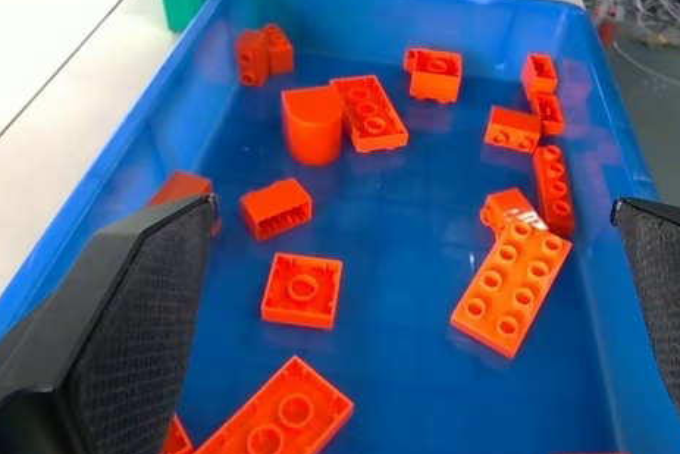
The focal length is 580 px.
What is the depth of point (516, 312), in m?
0.244
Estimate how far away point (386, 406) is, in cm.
22.4
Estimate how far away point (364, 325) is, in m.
0.249
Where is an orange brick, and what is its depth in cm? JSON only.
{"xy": [501, 301], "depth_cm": 24.8}
